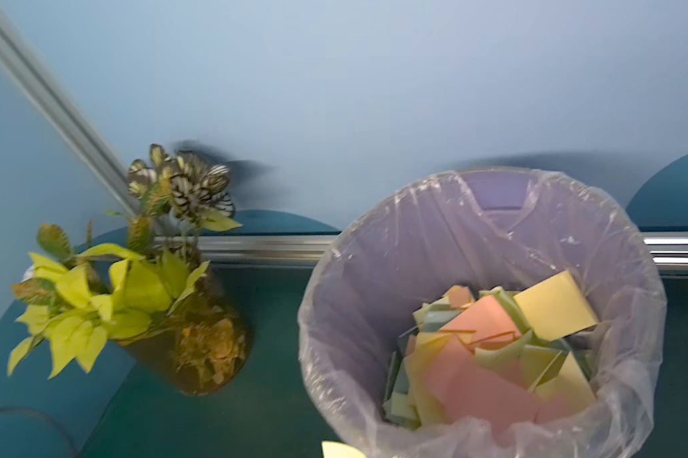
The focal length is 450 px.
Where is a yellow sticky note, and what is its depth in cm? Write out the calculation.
Location: (554, 304)
Endpoints: (539, 282), (570, 333)
Size in the image = √((570 - 539)² + (333 - 282)²) = 60 px
True size ≈ 5.2 cm
Distance from the camera = focal length · true size / size in the image = 450 · 5.2 / 60 = 39.0 cm
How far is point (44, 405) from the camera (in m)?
0.69
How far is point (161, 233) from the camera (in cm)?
63.1
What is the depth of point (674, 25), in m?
0.39
